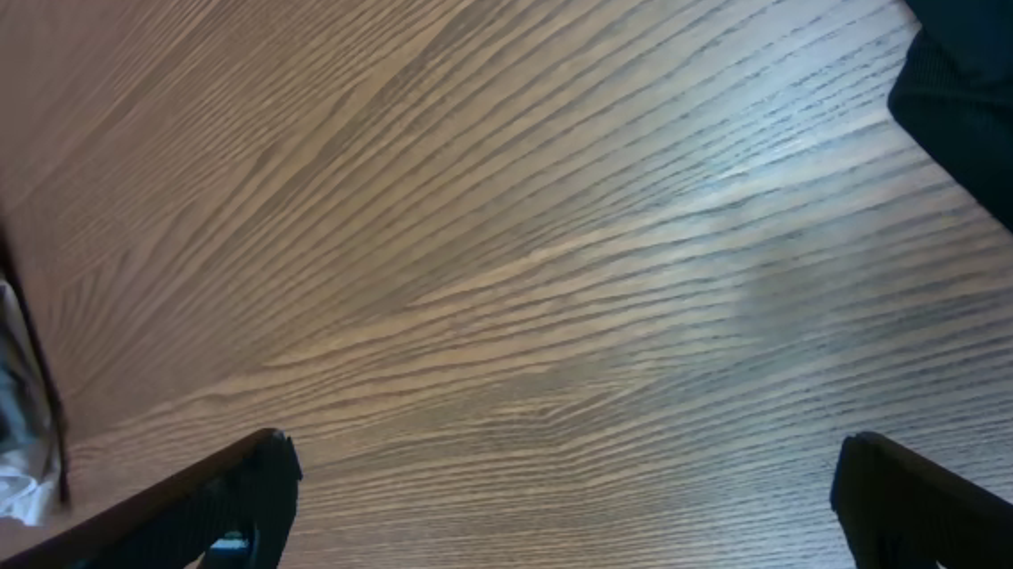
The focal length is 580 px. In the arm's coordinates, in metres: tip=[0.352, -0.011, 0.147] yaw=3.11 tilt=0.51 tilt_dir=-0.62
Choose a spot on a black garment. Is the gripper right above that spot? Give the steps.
Black garment: pixel (1004, 106)
Spot straight below the gripper: (730, 281)
Error right in the image ≈ 0.083 m
Error up in the image ≈ 0.066 m
Image right, in the arm's axes = (cos(yaw), sin(yaw)) = (cos(3.11), sin(3.11)) = (-1.000, 0.032)
Image up, in the arm's axes = (-sin(yaw), cos(yaw)) = (-0.032, -1.000)
Move = error right · image right + error up · image up = 0.083 · (-1.000, 0.032) + 0.066 · (-0.032, -1.000) = (-0.085, -0.063) m
Goal = tip + move = (0.352, -0.011) + (-0.085, -0.063) = (0.267, -0.074) m
Length of the move = √((-0.085)² + (-0.063)²) = 0.106 m
Lined up (within 0.02 m)? 0.106 ≥ 0.02, so no
